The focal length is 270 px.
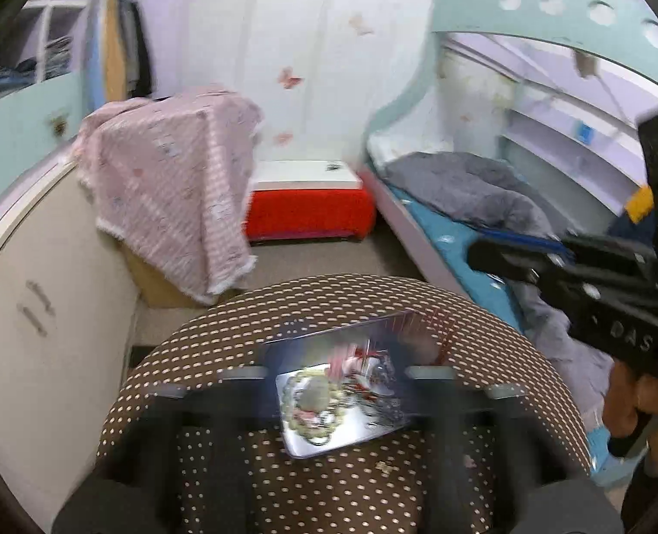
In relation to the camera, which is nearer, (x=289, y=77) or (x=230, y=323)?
(x=230, y=323)

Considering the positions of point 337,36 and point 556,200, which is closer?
point 337,36

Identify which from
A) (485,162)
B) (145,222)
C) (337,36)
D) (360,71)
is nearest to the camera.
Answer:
(145,222)

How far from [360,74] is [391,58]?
0.216 m

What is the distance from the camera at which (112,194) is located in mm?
641

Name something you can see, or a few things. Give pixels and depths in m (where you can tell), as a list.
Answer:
- metal box (404,421)
- pale bead bracelet (311,399)
- round brown dotted table (231,335): 0.267 m
- red chest (309,210): 1.339 m
- pink checked cloth (175,184): 0.692 m

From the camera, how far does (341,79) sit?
1203mm

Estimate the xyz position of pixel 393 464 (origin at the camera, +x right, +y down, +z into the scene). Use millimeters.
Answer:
(56, 176, 184)

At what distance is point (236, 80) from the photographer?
1075 millimetres

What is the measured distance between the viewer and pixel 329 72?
116.4 cm

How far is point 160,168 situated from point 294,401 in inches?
30.18

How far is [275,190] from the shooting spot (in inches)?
49.22

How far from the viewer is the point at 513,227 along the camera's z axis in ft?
2.927

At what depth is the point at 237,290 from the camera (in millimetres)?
1078

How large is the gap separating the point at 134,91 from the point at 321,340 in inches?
50.15

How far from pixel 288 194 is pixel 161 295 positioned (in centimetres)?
76.0

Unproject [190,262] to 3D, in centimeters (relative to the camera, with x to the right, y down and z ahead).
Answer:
(-49.2, -1.3, 85.9)

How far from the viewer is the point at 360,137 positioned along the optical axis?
1.476m
